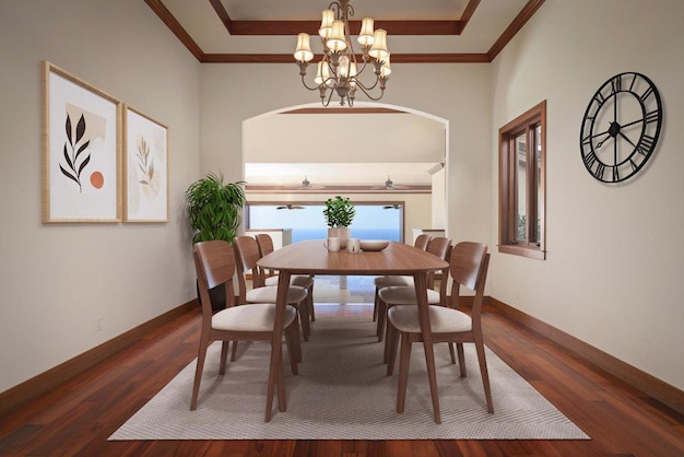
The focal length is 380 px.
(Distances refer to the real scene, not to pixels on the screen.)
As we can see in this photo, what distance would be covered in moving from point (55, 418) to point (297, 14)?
405cm

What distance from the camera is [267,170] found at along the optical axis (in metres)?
10.3

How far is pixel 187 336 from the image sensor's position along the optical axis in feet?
10.9

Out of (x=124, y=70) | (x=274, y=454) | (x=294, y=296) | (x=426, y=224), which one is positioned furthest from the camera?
(x=426, y=224)

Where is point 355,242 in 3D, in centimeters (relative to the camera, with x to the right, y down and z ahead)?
(9, 9, 255)

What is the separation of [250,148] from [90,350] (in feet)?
19.8

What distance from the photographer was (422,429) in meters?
1.79

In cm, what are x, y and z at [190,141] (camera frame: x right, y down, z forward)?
(-173, -99, 437)

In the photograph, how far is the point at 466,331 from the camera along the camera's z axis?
190cm

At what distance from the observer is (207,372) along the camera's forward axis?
2471 mm

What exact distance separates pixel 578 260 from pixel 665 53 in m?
1.43

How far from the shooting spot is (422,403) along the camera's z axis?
2.03m

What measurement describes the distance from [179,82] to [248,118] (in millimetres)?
866

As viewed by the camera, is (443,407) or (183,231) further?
(183,231)

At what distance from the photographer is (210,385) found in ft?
7.45

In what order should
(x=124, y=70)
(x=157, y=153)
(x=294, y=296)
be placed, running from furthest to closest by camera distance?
(x=157, y=153) → (x=124, y=70) → (x=294, y=296)

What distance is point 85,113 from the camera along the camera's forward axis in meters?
2.57

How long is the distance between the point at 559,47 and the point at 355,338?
9.60ft

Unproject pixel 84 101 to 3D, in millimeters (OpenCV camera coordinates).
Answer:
(-1718, -850, 2555)

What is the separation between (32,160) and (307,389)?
2016 millimetres

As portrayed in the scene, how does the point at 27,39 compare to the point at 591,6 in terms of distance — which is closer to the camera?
the point at 27,39

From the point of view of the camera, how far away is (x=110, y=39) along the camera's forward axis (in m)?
2.86

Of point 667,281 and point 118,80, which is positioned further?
point 118,80
